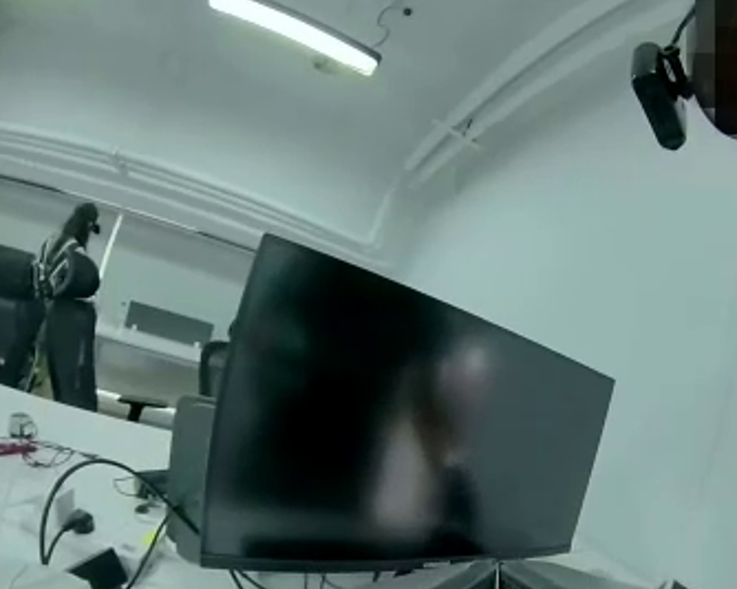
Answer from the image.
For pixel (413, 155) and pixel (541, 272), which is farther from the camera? Pixel (413, 155).
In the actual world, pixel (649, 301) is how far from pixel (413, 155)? 2.33 m.
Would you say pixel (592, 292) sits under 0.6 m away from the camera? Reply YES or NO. NO.
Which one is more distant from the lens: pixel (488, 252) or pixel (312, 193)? Pixel (312, 193).
